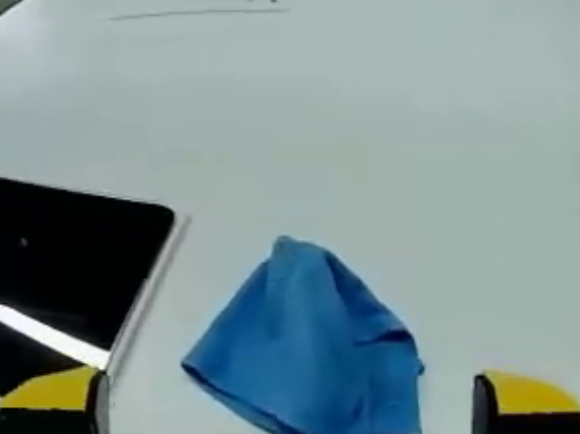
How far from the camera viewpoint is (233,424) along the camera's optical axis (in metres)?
0.180

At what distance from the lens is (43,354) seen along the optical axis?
0.654ft

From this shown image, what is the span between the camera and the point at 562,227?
9.38 inches

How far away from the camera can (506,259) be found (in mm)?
228

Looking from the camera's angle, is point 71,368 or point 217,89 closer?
point 71,368

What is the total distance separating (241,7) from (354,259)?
0.407 m

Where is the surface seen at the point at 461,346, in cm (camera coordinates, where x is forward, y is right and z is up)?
(19.7, 8.7, -6.6)

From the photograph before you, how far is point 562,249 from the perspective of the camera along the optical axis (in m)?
0.227

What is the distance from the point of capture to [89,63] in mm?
437

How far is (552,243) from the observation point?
0.759 ft

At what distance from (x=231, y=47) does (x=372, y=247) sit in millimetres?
288

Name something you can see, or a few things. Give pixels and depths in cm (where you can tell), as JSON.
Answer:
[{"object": "white desk", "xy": [508, 101], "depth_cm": 32.9}, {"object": "mirror", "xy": [31, 283]}, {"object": "cloth", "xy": [310, 354], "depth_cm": 17.8}]

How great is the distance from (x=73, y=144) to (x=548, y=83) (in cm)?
44.8

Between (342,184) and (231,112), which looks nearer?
(342,184)

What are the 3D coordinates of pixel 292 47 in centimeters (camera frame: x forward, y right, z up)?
(41.1, 0.3, 17.3)

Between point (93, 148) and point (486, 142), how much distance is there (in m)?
0.314

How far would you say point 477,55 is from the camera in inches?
15.13
